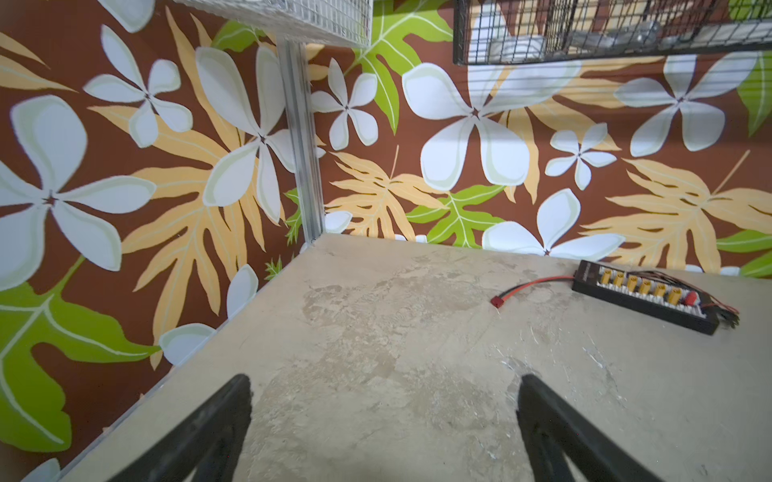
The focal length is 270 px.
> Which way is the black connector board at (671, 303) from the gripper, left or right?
right
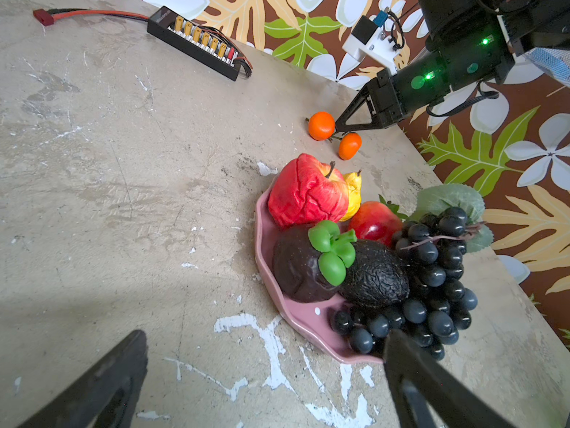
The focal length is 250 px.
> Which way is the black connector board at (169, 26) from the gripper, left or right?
left
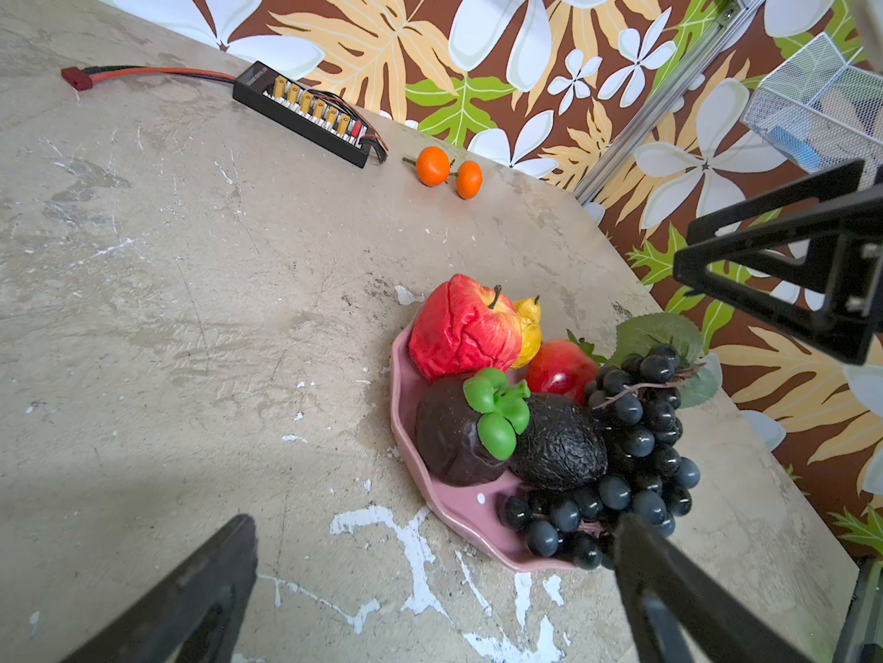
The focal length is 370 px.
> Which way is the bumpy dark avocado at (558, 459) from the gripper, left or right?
right
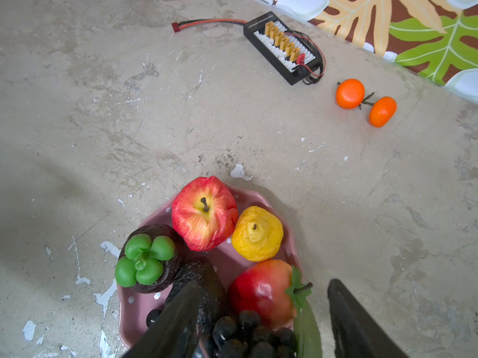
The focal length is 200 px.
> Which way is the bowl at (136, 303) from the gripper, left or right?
left
